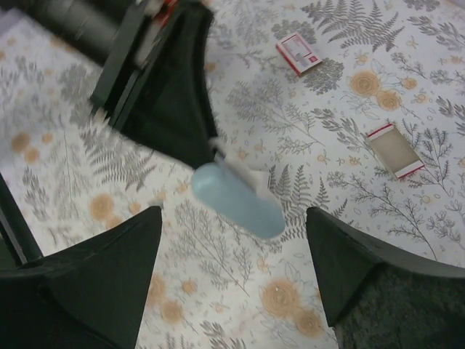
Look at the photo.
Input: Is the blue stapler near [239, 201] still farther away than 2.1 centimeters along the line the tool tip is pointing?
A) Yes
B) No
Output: A) Yes
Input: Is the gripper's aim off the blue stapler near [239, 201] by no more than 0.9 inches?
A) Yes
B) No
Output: B) No
